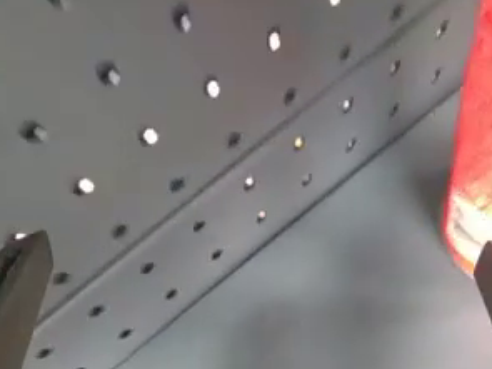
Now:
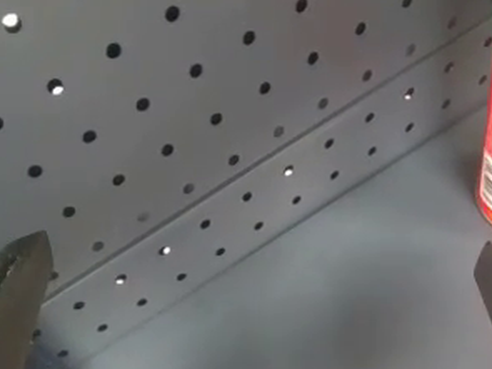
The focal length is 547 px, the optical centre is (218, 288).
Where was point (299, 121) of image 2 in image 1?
[259, 122]
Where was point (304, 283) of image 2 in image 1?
[283, 326]
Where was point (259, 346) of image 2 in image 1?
out of view
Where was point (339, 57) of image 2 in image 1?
[307, 31]
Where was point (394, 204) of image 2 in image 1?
[386, 210]
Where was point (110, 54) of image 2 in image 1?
out of view
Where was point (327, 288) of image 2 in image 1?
[314, 331]
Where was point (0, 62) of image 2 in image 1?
out of view
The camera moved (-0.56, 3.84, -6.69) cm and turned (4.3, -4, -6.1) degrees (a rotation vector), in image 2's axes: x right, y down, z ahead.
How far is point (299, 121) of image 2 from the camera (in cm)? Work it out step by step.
Match in image 1: (259, 122)
Lens distortion: small
With the camera's turn undone = (259, 122) rotated by (-4.3, 4, 6.1) degrees = (312, 172)
Disparity in y = 172 − 121 = 51 px
Pixels from centre = 172 − 288 = -116 px
Depth = (focal length × move down − pixels from centre × move ahead) / disparity = (547 × 3.84 − (-116) × (-6.69)) / 51 = (2100.48 − 776.04) / 51 = 1324.44 / 51 = 26.0 cm
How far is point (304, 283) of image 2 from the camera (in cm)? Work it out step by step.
Match in image 1: (283, 326)
Lens distortion: small
With the camera's turn undone = (283, 326) rotated by (-4.3, 4, 6.1) degrees = (316, 377)
Disparity in y = 377 − 283 = 94 px
Pixels from centre = 377 − 288 = 89 px
Depth = (focal length × move down − pixels from centre × move ahead) / disparity = (547 × 3.84 − 89 × (-6.69)) / 94 = (2100.48 − (-595.41)) / 94 = 2695.89 / 94 = 28.7 cm
